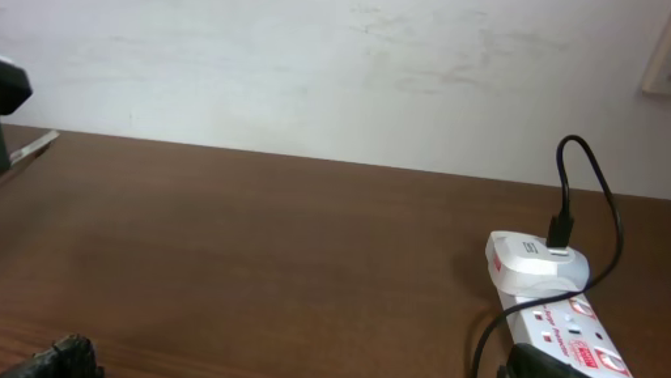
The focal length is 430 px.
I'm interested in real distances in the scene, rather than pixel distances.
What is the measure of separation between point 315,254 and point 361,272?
0.05 metres

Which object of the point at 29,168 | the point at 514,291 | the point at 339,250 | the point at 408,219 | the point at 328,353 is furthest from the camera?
the point at 29,168

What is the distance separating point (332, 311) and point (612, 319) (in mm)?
242

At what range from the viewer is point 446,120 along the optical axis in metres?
0.59

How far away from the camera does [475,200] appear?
554mm

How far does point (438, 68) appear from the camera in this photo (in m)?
0.56

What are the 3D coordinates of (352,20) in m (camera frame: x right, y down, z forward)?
(0.020, -0.212, 0.545)

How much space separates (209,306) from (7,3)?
560mm

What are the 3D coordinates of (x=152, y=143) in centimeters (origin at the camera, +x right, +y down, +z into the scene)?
(-28.2, -7.0, 63.5)

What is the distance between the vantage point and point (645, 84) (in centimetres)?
54.8

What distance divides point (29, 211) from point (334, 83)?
1.310 feet

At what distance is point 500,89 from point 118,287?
1.643ft

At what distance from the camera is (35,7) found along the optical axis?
57.0 cm

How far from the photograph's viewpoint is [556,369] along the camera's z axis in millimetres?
79

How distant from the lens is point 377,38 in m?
0.55

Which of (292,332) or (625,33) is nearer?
(292,332)

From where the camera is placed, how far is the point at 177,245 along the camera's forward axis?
40.9cm

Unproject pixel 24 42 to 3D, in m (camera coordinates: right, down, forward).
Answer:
(-0.457, -0.215, 0.593)

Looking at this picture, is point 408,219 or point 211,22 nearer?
point 408,219

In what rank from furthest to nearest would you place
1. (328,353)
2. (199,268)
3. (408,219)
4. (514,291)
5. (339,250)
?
(408,219) → (339,250) → (199,268) → (514,291) → (328,353)

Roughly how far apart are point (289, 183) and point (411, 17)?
25.6cm

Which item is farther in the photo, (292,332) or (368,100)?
(368,100)

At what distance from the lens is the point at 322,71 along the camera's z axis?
1.890 feet
